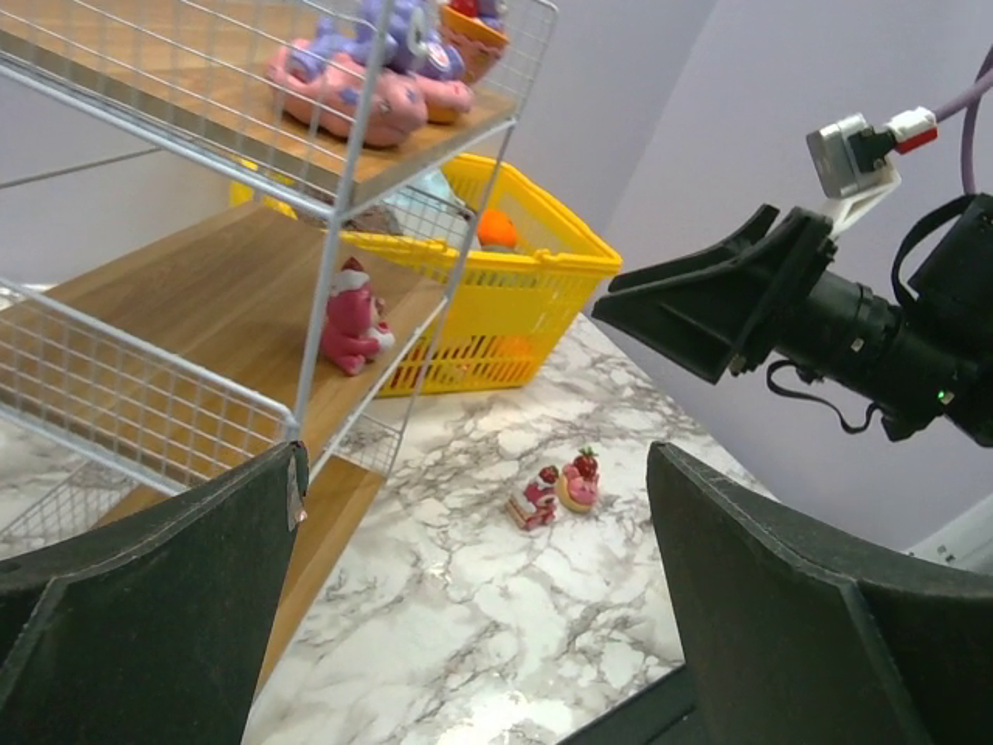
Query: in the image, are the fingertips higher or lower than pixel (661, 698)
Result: Higher.
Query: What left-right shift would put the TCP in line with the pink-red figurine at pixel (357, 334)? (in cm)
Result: Left by 8.3 cm.
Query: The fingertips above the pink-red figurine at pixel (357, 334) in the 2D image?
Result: No.
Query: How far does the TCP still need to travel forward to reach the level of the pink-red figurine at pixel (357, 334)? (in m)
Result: About 0.186 m.
